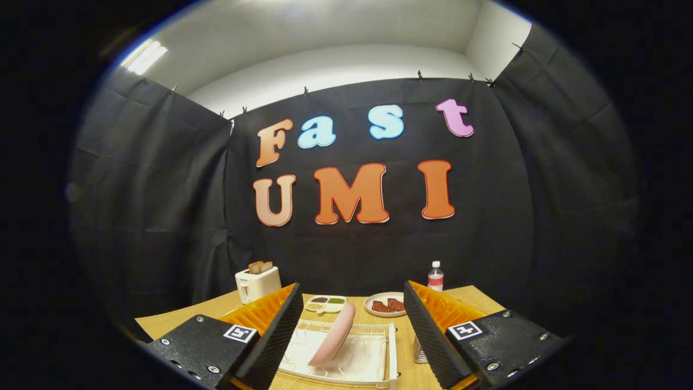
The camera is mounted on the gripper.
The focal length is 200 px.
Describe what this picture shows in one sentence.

A wide-angle view between two gripper jaws shows a table with a toaster, a pink dish in a white rack, other dishes and a bottle, in front of a dark curtain with colourful letters.

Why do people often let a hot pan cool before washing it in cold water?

A sudden change in temperature can warp or damage the pan.

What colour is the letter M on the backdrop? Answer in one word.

Orange

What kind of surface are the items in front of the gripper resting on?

They are on a light wooden table.

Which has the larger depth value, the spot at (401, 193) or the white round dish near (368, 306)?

The more distant is the spot at (401, 193).

